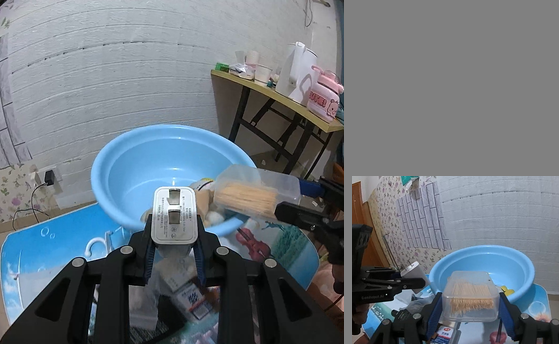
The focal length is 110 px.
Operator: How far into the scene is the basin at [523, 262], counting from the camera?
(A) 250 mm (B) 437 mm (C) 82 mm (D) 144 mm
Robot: A
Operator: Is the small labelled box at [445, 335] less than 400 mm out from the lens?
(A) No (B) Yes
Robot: B
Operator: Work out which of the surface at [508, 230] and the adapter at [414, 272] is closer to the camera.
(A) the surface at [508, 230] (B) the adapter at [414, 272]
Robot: B
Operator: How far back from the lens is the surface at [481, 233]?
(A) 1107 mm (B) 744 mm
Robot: B
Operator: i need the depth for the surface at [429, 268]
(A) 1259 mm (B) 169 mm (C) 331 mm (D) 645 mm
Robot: A
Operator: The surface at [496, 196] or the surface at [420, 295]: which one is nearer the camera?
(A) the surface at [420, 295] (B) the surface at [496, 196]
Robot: A
